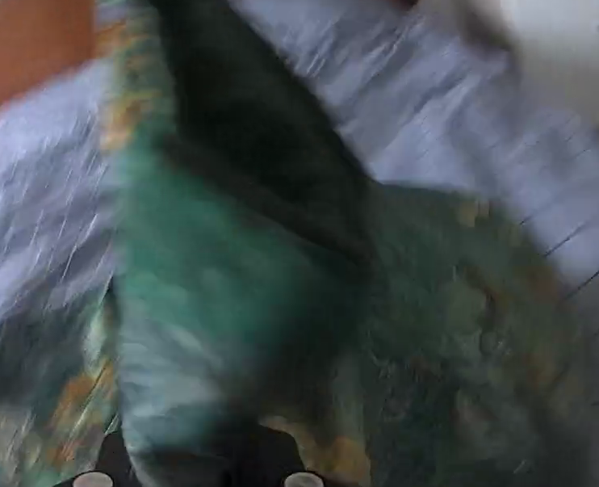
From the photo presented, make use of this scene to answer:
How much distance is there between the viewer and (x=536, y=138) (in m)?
0.56

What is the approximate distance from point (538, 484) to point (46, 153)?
1335mm

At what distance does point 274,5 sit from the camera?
1.32m

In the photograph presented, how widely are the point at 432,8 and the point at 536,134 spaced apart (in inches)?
54.19

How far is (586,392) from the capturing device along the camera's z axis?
274mm

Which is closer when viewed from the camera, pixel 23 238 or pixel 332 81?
pixel 23 238

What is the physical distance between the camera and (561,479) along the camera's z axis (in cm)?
23.3

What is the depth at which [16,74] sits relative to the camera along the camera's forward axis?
1.58 m

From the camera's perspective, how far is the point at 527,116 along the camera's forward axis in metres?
0.63

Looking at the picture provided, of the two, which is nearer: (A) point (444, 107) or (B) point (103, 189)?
(A) point (444, 107)

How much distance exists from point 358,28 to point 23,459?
4.159ft

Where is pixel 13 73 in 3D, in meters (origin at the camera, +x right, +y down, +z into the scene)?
(-1.058, -0.666, 1.576)

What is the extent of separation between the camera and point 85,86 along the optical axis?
54.61 inches

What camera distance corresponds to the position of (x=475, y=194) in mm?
475

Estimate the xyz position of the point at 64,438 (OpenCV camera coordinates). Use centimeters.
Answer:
(-17.9, 15.6, 33.7)

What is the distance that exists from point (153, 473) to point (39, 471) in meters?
0.32

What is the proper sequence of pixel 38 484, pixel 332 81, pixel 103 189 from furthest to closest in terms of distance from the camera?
pixel 332 81, pixel 103 189, pixel 38 484

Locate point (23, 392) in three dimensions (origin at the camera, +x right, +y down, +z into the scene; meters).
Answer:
(-0.248, 0.139, 0.389)

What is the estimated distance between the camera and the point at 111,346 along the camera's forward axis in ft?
1.34

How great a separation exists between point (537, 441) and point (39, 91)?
1673 mm

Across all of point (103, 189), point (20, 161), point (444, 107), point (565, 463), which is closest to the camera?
point (565, 463)

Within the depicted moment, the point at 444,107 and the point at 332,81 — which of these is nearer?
the point at 444,107

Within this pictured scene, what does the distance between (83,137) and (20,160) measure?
0.21 m
